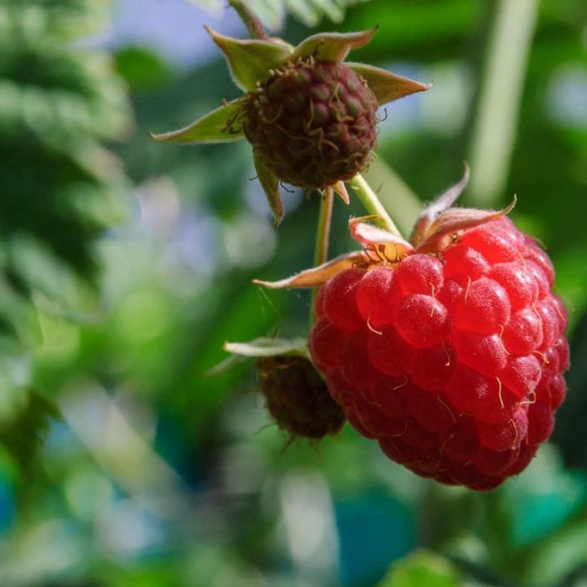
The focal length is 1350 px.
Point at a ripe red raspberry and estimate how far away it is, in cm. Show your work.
Location: (445, 342)
Opposite edges: (360, 221), (511, 475)
Apparent size = sqrt((511 - 360)^2 + (475 - 221)^2) = 295 px
Actual size ≈ 2.3 cm
Distance = focal length * actual size / apparent size = 1350 * 2.3 / 295 = 10.5 cm
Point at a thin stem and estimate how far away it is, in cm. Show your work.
Location: (321, 243)
Opposite edges: (311, 326), (328, 188)
Apparent size = sqrt((328 - 311)^2 + (326 - 188)^2) = 139 px
Actual size ≈ 1.1 cm
Distance = focal length * actual size / apparent size = 1350 * 1.1 / 139 = 10.7 cm
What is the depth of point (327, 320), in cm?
10.6
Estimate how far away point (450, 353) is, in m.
0.103
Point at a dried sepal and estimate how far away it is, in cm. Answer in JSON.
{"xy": [318, 272], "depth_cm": 10.9}
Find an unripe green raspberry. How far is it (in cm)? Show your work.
Location: (312, 122)
Opposite edges: (245, 107), (375, 137)
Apparent size = sqrt((375 - 245)^2 + (137 - 107)^2) = 133 px
Actual size ≈ 1.0 cm
Distance = focal length * actual size / apparent size = 1350 * 1.0 / 133 = 10.2 cm
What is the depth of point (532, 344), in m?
0.104
